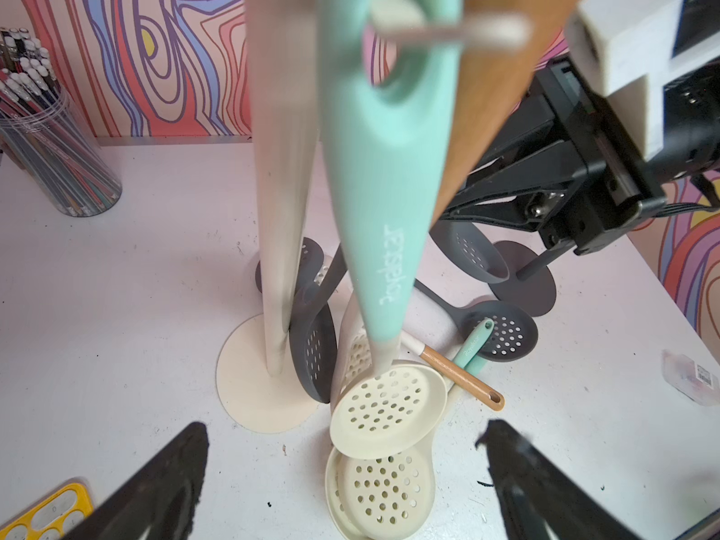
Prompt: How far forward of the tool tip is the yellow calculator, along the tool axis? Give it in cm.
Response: 9.5 centimeters

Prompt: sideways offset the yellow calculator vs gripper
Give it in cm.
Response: left by 26.9 centimeters

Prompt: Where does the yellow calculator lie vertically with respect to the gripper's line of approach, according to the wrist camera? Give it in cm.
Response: down by 23.3 centimeters

